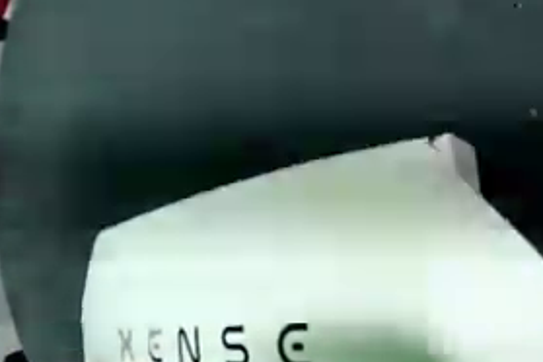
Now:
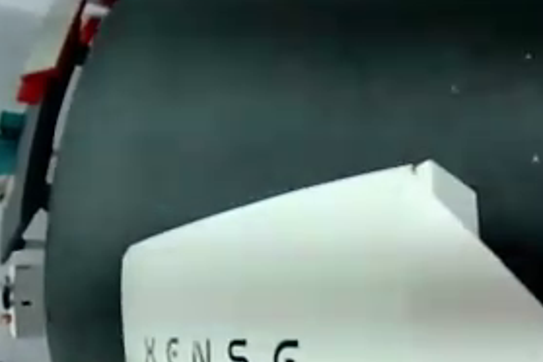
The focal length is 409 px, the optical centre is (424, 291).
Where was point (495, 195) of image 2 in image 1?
[491, 140]
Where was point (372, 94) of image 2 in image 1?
[350, 38]
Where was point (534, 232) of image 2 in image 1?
[534, 172]
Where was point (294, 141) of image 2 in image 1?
[266, 92]
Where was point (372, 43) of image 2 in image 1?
out of view
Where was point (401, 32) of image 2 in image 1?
out of view
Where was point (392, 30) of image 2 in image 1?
out of view
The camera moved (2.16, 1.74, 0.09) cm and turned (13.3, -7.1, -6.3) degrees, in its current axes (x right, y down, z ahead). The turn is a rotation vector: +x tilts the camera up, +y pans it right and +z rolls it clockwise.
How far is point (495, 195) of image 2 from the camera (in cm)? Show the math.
Same point in image 1: (491, 140)
Lens distortion: too large to triangulate
Depth by eye: about 14.5 cm
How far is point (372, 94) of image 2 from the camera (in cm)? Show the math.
Same point in image 1: (350, 38)
Lens distortion: too large to triangulate
Depth by eye: about 16.9 cm
